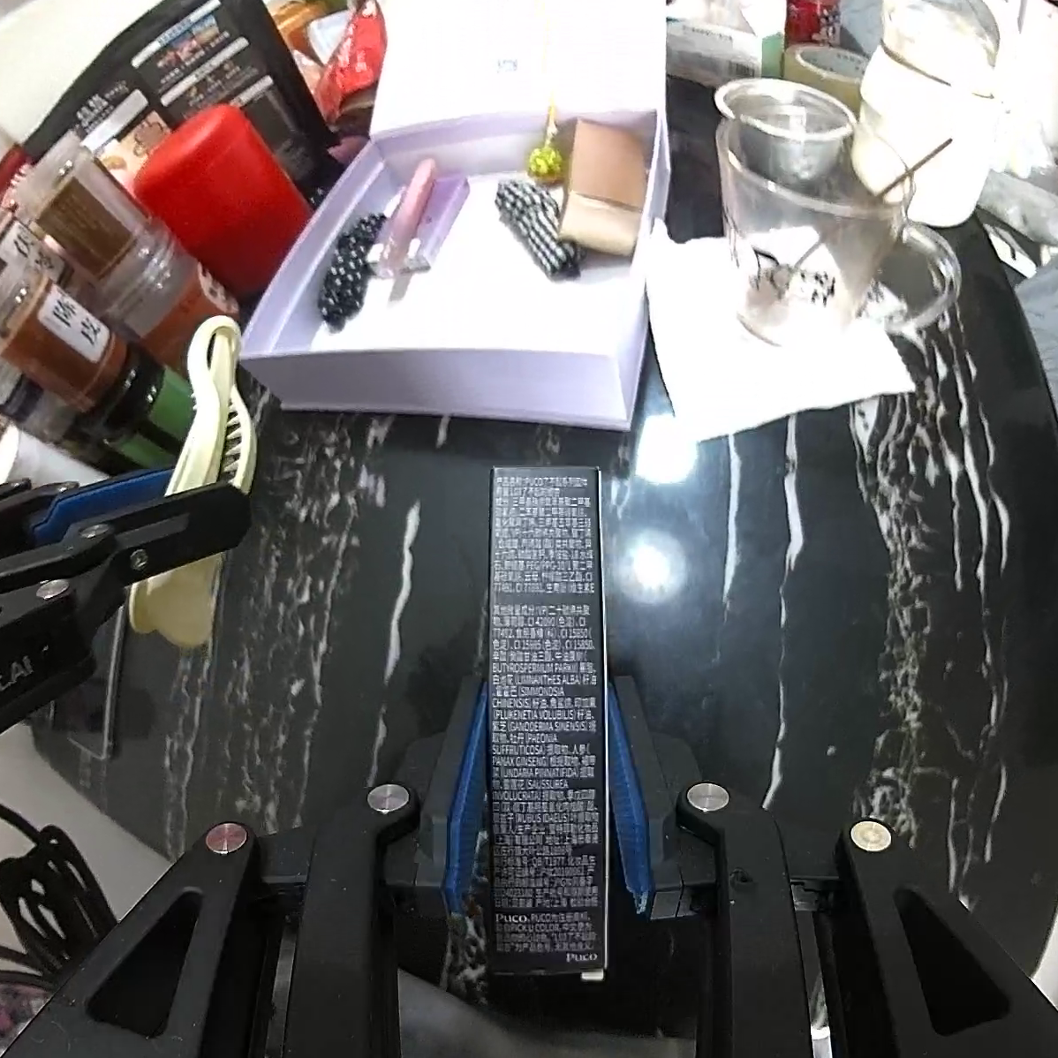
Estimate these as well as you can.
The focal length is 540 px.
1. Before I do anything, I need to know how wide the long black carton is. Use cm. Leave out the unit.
2.3
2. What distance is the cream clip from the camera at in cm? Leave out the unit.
12.5
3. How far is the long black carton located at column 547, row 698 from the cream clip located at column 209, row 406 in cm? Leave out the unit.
11.7
